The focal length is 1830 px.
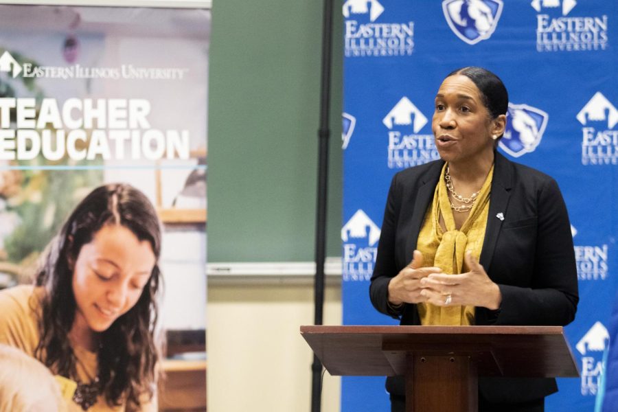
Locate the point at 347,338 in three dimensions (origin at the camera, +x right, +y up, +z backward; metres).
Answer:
(0.09, -0.30, -4.16)

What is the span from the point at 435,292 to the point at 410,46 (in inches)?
178

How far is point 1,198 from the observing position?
303 inches

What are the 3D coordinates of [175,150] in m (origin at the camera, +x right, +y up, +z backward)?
(-0.57, 0.24, -7.82)

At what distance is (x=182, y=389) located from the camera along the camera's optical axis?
7.84 metres

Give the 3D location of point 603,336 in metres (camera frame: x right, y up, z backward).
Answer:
(1.39, -0.61, -8.65)

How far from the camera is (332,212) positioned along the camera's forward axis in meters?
9.23

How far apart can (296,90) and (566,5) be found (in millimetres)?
1435

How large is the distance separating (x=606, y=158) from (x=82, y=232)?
2.66m

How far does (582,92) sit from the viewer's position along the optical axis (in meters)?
8.84

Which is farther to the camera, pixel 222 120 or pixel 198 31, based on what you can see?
pixel 222 120

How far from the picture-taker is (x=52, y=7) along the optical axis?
25.5 ft

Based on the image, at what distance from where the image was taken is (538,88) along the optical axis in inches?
351

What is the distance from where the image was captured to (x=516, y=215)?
5.13 m

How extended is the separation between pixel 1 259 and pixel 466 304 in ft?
11.5

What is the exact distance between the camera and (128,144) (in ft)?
25.6

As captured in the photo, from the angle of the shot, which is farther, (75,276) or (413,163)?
(413,163)

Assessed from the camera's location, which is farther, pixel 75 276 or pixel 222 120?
pixel 222 120

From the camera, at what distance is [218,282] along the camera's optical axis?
920 centimetres

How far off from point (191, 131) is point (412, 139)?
59.6 inches

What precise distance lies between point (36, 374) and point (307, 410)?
2045mm
